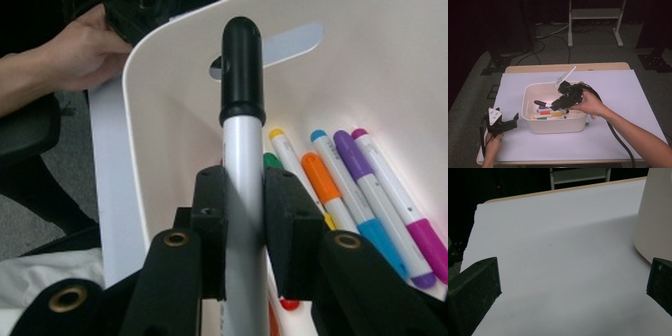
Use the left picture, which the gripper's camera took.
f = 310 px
Which is at less depth: the black cap near (242, 76) or point (7, 83)?
For the black cap near (242, 76) versus point (7, 83), closer to the camera is the black cap near (242, 76).
what depth is point (277, 146) at
Measure in centimeters.
Seen from the camera, point (277, 146) lies at a depth of 27.9 cm.
Say which is nearer to the lens: point (388, 119) or point (423, 87).
Comparing how far point (388, 119) and point (423, 87) are from the camera, the nearer is point (423, 87).
I need to know: is point (355, 247) nearer the camera than point (9, 68) is? Write 1 for yes and 0 for no.
1
